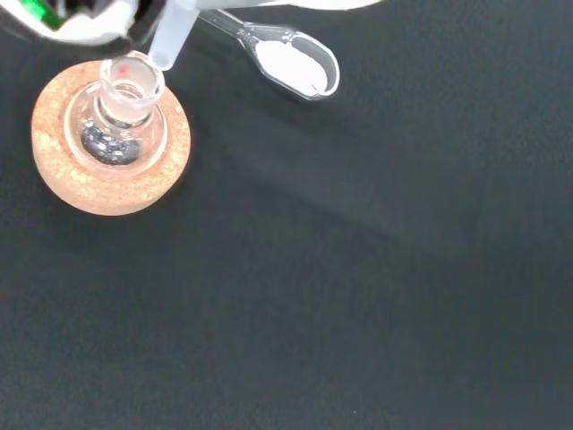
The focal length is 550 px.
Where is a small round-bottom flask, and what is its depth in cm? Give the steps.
Position in the image: (112, 138)
Endpoints: (34, 154), (186, 119)
Apparent size = √((186 - 34)² + (154 - 119)²) = 156 px
Real size ≈ 7.9 cm
Distance = focal length × real size / apparent size = 550 × 7.9 / 156 = 27.9 cm
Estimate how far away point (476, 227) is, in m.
0.414
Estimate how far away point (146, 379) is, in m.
0.299
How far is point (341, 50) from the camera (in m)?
0.392
